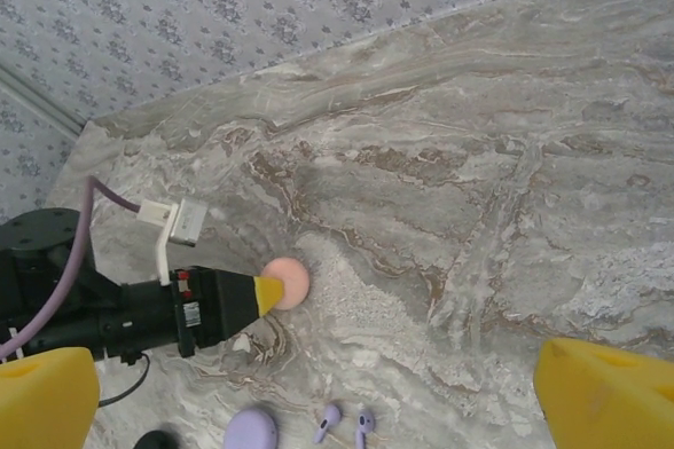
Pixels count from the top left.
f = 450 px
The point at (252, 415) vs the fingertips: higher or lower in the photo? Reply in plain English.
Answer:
The point at (252, 415) is lower in the photo.
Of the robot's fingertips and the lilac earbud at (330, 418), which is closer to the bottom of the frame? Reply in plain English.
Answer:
The lilac earbud at (330, 418) is closer to the bottom edge than the robot's fingertips.
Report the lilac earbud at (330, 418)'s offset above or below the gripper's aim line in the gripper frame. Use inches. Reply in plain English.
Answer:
In gripper coordinates, the vertical correction needed to align with the lilac earbud at (330, 418) is 10 inches down.
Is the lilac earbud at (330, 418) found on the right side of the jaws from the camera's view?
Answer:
Yep.
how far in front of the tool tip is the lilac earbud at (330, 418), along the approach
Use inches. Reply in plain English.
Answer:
To be level with the lilac earbud at (330, 418), the gripper must still advance 7 inches.
